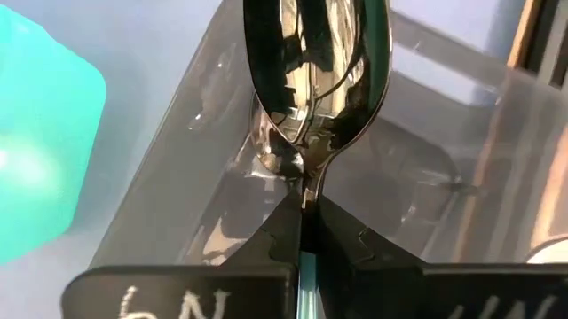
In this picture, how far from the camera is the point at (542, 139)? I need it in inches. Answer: 6.3
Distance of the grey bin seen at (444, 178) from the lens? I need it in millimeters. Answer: 165
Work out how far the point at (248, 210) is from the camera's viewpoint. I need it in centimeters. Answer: 17.3
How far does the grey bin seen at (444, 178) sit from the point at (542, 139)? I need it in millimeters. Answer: 57
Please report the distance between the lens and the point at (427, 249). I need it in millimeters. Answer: 163
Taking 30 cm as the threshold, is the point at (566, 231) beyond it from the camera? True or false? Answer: false
